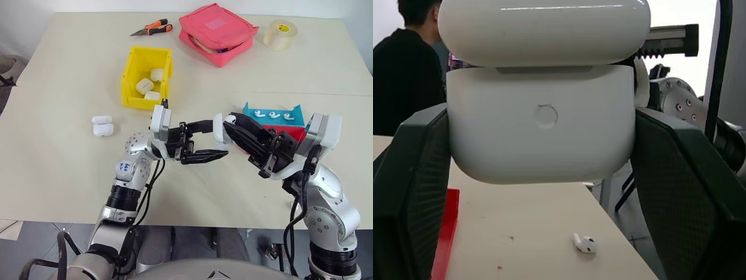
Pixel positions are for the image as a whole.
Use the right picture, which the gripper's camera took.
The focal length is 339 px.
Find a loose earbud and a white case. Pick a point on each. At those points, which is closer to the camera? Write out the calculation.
Loose earbud: pixel (584, 243), depth ≈ 34.2 cm
White case: pixel (541, 79), depth ≈ 8.8 cm
Comparison: 8.8 < 34.2
Answer: white case
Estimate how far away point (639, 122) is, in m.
0.09
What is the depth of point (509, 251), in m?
0.32
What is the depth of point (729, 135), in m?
0.29
